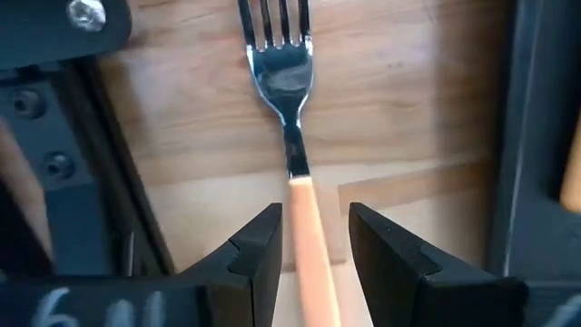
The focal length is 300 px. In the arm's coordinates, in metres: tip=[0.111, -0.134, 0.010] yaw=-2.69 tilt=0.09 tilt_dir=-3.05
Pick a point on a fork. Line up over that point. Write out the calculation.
Fork: pixel (295, 154)
Where the gripper would land: (311, 189)
Offset right in the picture ≈ -0.007 m
Offset up in the picture ≈ 0.016 m
Picture right, in the arm's axes = (cos(yaw), sin(yaw)) = (cos(-2.69), sin(-2.69)) = (-0.900, -0.436)
Picture up, in the arm's axes = (-sin(yaw), cos(yaw)) = (0.436, -0.900)
Move = offset right · picture right + offset up · picture up = -0.007 · (-0.900, -0.436) + 0.016 · (0.436, -0.900) = (0.013, -0.011) m
Goal = tip + move = (0.111, -0.134) + (0.013, -0.011) = (0.124, -0.145) m
Length of the move = √(0.013² + (-0.011)²) = 0.017 m
Lined up to begin with (within 0.02 m)? 0.017 < 0.02, so yes
